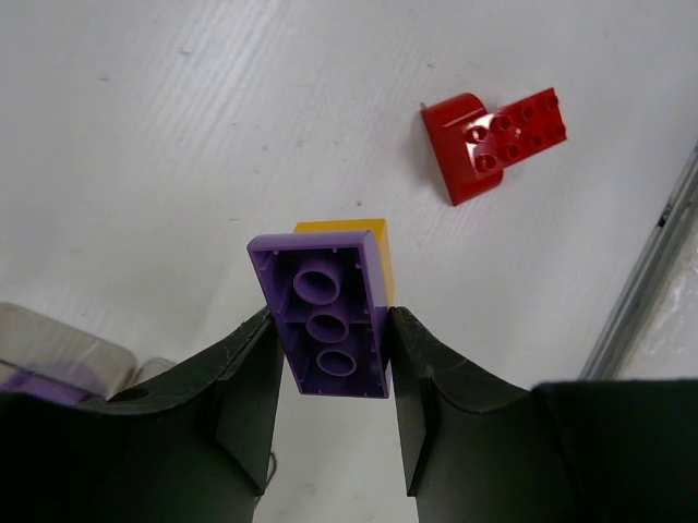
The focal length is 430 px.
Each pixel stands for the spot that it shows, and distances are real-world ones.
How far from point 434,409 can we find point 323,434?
8.70 inches

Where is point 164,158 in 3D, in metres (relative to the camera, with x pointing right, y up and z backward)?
(-0.099, 0.057, -0.223)

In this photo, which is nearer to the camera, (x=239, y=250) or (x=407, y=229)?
(x=239, y=250)

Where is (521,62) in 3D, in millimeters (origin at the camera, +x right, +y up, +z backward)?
(108, 131, -270)

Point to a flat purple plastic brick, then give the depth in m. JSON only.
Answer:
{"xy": [326, 312], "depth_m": 0.123}

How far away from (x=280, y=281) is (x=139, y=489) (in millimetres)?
74

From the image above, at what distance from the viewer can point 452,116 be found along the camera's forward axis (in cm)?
24.4

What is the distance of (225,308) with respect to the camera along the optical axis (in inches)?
9.60

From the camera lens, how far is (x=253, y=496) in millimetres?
104

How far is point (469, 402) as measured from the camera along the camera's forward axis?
0.07 metres

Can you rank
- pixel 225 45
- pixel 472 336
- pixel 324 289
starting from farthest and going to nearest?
pixel 472 336
pixel 225 45
pixel 324 289

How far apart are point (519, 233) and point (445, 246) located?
5.6cm

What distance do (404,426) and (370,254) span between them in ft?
0.15

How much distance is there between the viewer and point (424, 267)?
0.27m

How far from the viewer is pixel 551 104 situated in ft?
0.78

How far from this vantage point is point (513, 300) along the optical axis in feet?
0.97

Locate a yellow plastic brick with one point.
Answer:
(374, 227)

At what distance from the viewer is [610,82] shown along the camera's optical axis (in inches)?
11.40

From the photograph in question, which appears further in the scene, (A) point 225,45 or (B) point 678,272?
(B) point 678,272
